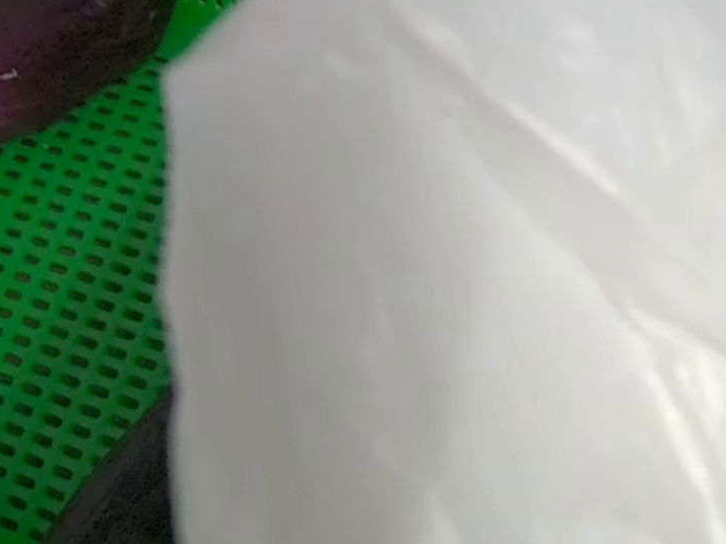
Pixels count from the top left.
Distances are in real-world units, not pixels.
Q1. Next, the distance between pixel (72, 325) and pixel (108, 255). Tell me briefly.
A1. Around 1.0 in, point to point.

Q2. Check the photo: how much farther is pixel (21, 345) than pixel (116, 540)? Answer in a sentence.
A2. My estimate is 2.8 in.

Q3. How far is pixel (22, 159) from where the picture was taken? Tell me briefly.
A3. Approximately 11.7 in.

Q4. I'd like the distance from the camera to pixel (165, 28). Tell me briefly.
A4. Roughly 10.7 in from the viewpoint.

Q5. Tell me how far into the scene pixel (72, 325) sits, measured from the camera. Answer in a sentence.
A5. Its depth is about 10.6 in.

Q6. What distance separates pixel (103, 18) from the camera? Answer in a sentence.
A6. That's 10.2 in.

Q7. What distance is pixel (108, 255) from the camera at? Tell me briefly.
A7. Roughly 10.8 in from the viewpoint.

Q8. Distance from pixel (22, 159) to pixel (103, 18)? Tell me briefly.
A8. Somewhere around 2.8 in.

